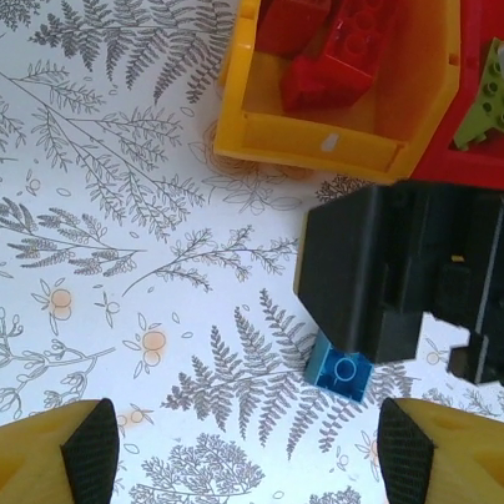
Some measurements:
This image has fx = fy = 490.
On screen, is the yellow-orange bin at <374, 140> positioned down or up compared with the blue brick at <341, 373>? up
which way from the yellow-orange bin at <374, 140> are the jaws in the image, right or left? left
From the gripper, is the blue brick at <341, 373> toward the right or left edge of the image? right
